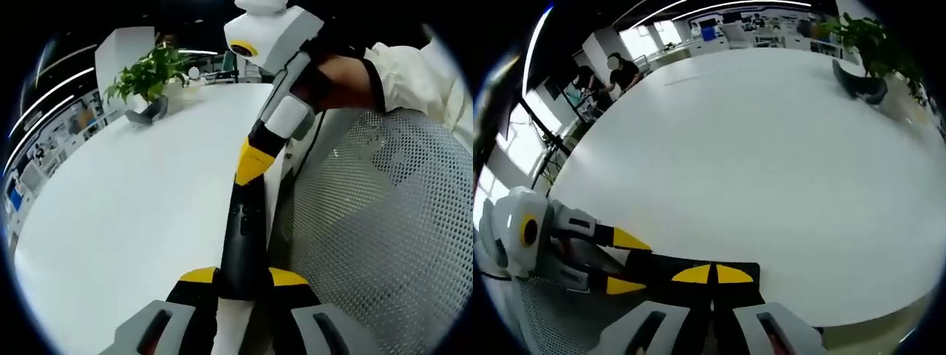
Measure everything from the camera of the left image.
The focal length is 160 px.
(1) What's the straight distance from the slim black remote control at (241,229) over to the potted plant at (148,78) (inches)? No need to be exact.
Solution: approx 24 inches
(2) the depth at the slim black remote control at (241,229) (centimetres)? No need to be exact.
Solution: 13 centimetres, roughly.
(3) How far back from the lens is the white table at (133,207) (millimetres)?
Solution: The white table at (133,207) sits about 175 millimetres away.
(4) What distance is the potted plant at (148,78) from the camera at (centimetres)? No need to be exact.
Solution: It's about 37 centimetres away.
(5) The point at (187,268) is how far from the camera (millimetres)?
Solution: Maybe 122 millimetres.
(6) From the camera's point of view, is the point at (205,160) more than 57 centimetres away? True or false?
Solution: False.
